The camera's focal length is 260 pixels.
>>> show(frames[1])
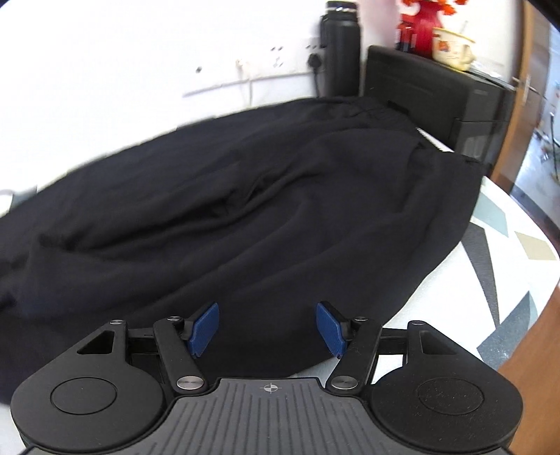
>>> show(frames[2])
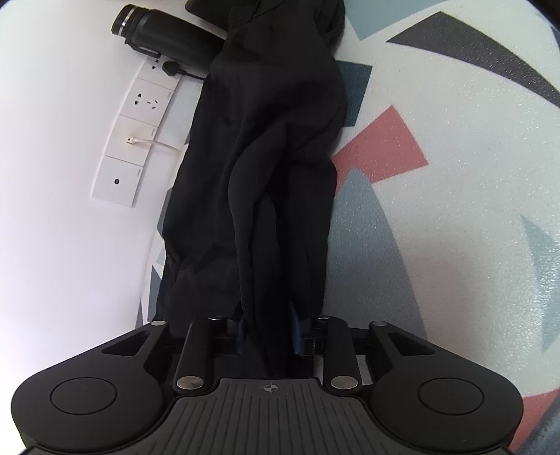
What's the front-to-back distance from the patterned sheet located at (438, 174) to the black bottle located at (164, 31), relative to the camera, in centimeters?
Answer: ~21.1 centimeters.
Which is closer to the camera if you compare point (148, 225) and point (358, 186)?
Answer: Point (358, 186).
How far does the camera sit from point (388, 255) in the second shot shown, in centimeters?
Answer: ~12.3 centimeters.
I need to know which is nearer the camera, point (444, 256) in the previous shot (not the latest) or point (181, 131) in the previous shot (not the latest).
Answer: Point (444, 256) in the previous shot (not the latest).
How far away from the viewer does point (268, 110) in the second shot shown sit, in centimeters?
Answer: ~17.1 centimeters.
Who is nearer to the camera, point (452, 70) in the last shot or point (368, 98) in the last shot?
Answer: Point (452, 70) in the last shot.
